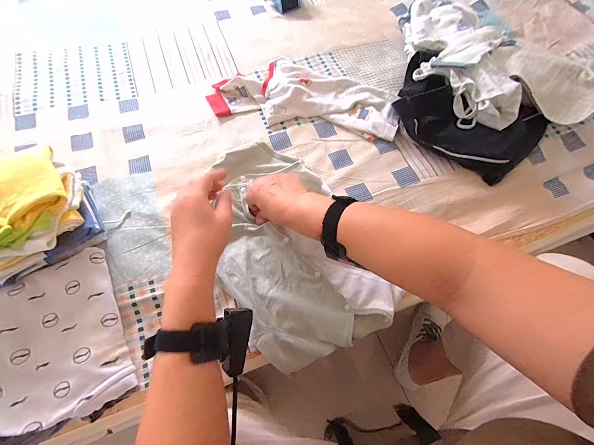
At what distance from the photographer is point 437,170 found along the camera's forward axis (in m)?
0.496

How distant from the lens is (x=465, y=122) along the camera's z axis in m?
0.504

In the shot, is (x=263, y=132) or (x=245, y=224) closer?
(x=245, y=224)

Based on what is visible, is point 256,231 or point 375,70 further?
point 375,70

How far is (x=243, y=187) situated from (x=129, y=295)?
23.3 cm

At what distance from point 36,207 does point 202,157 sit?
23.9 centimetres

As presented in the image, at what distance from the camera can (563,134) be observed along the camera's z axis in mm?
536

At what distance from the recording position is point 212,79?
0.588m

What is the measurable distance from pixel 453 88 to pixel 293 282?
434mm

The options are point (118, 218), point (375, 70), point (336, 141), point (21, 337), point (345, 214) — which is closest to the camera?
point (345, 214)

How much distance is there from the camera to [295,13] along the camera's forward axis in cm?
69.8

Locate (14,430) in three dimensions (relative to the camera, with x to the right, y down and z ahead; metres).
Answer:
(-0.315, 0.232, 0.316)

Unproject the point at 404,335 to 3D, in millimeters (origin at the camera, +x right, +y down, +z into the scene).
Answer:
(288, 305, 763)

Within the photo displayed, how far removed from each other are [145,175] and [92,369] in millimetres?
292

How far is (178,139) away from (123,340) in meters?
0.341

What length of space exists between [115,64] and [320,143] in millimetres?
467

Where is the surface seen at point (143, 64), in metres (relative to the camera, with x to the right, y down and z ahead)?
(-0.325, -0.334, 0.599)

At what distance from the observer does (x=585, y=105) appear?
1.630 ft

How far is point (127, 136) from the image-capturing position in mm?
517

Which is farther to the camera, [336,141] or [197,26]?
[197,26]

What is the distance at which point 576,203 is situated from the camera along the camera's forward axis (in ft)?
1.608

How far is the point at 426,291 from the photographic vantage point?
0.860ft

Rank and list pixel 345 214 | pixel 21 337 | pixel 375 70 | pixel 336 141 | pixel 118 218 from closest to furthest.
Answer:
pixel 345 214 < pixel 21 337 < pixel 118 218 < pixel 336 141 < pixel 375 70
